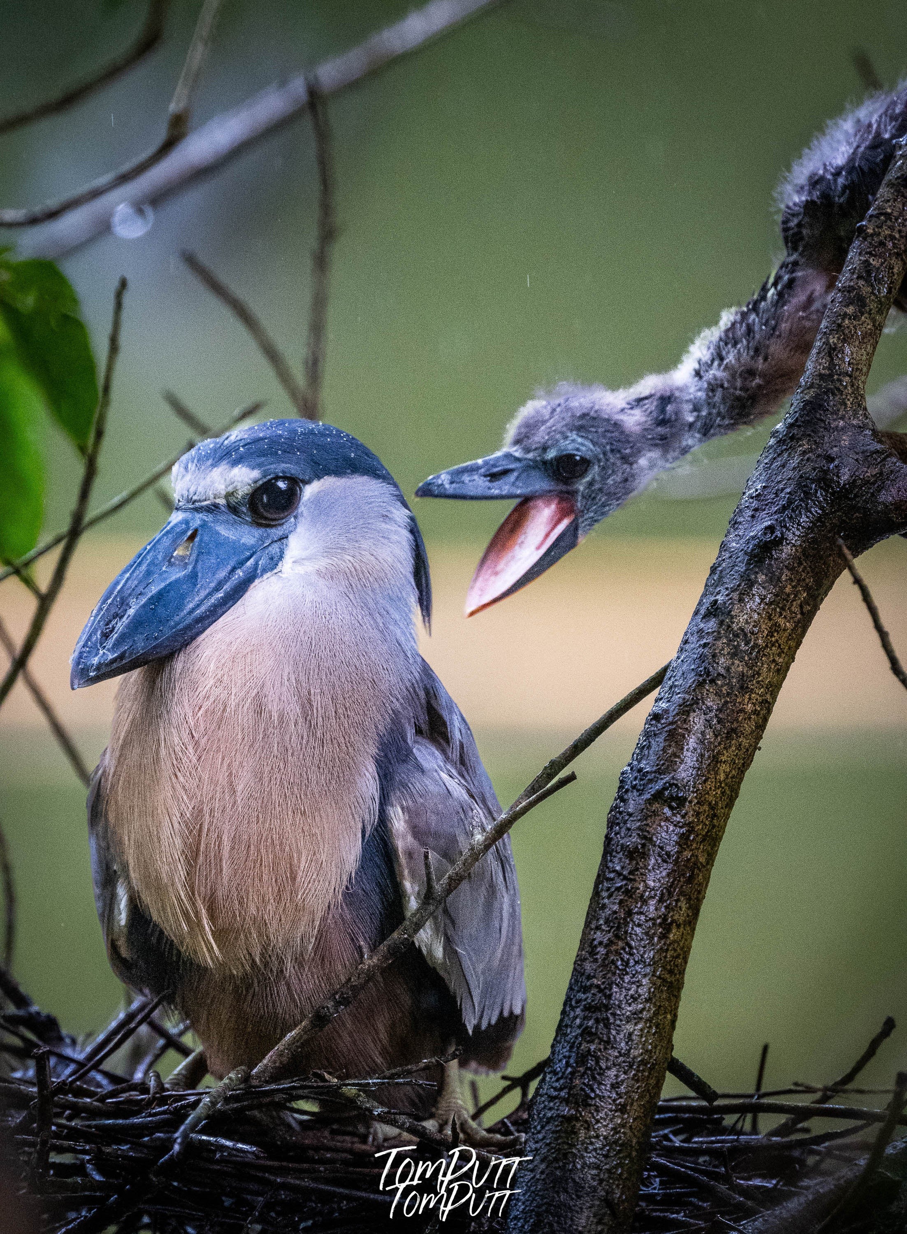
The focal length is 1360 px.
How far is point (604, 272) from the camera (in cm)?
54.4
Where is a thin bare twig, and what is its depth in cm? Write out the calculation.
Pixel: (411, 921)
Edges: (174, 1158), (666, 665)
Apparent span = sqrt((666 - 174)^2 + (1158 - 665)^2) = 697 px
Actual span: about 22.8 cm
Depth = focal length * actual span / apparent span = 1360 * 22.8 / 697 = 44.5 cm
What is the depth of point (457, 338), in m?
0.550
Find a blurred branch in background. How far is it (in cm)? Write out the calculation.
Pixel: (320, 253)
Edges: (315, 419), (317, 83)
Apparent span = sqrt((317 - 315)^2 + (419 - 83)^2) = 336 px
Actual span: about 13.9 cm
Depth = focal length * actual span / apparent span = 1360 * 13.9 / 336 = 56.3 cm
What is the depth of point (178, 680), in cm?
48.8
